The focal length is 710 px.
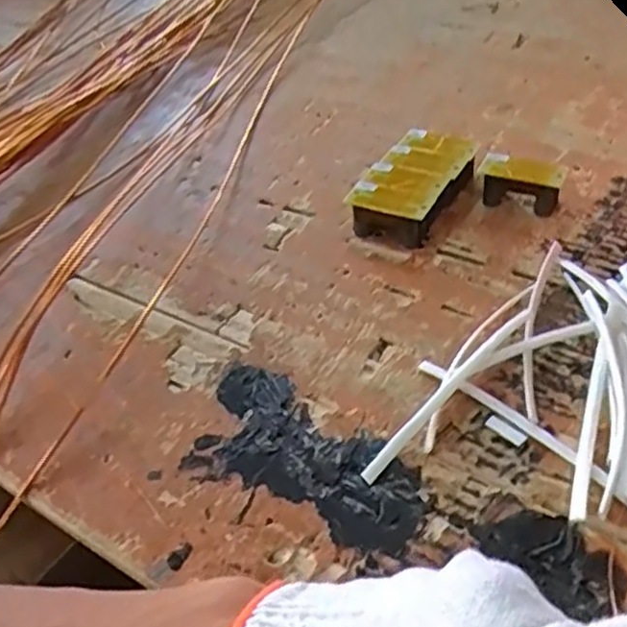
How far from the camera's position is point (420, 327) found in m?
0.527

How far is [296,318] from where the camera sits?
55.2 cm

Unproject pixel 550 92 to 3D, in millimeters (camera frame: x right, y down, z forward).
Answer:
(266, -247, 796)

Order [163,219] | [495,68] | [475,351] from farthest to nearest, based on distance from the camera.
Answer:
[495,68] → [163,219] → [475,351]

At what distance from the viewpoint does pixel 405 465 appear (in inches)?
17.12

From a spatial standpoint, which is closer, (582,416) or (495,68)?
(582,416)

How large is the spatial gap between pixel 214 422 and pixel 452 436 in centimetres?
16.0

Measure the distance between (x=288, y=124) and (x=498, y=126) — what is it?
228 millimetres

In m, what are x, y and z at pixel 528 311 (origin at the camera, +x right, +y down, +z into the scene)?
(0.157, -0.001, 0.516)

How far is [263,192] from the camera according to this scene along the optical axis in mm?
692

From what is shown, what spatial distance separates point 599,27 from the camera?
2.922 feet

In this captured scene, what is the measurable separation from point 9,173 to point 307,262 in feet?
1.151

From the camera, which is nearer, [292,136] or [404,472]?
[404,472]

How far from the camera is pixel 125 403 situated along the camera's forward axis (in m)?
0.499

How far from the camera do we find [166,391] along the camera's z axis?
0.511 m

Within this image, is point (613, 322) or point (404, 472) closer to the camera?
point (404, 472)

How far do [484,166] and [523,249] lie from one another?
98 millimetres

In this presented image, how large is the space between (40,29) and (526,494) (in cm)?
102.6

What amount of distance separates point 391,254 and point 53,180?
0.395 m

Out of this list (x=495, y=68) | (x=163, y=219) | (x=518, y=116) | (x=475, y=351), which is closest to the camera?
(x=475, y=351)

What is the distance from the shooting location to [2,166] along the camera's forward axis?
28.60 inches

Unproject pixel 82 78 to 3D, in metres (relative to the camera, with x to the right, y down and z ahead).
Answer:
(-0.308, -0.313, 0.952)

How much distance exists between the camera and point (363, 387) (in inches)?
19.30
